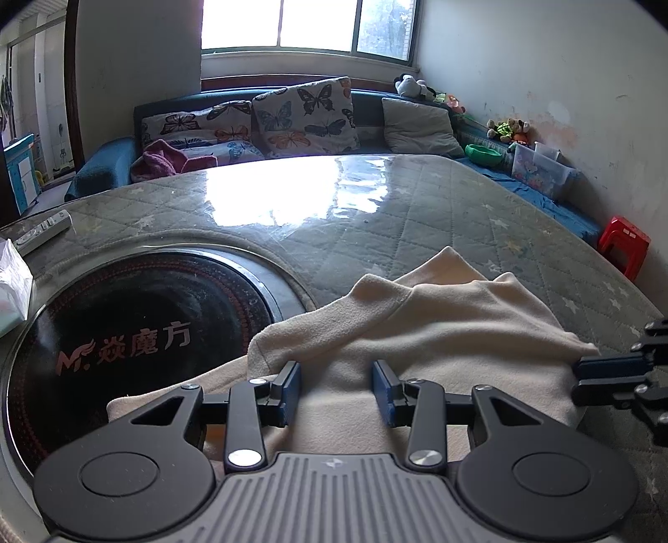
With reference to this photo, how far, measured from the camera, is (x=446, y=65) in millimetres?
2157

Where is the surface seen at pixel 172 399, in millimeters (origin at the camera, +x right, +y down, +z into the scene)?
(-54, 35, 88)

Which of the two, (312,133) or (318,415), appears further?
(312,133)

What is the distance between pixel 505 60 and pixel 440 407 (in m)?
2.77

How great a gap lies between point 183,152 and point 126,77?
71.7 centimetres

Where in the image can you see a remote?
[40,230]

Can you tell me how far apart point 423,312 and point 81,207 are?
1.538 ft

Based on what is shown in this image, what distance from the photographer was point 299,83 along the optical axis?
192.2 cm

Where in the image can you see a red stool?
[624,247]

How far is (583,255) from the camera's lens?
1.158 ft

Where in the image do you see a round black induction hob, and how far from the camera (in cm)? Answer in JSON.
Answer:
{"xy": [125, 334], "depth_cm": 18.3}

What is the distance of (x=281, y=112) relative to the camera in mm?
1525

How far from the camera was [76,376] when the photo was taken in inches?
5.87

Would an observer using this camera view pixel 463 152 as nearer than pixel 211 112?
No

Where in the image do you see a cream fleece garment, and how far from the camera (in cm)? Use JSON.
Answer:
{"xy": [439, 334], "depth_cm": 17.3}

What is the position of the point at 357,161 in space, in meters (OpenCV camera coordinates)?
(0.039, -0.231, 0.506)

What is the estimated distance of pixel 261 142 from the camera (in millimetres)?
1560

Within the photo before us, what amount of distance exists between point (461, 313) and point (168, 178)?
17.36 inches

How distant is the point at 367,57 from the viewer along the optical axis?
2.30m

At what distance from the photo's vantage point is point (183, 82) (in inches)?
52.42
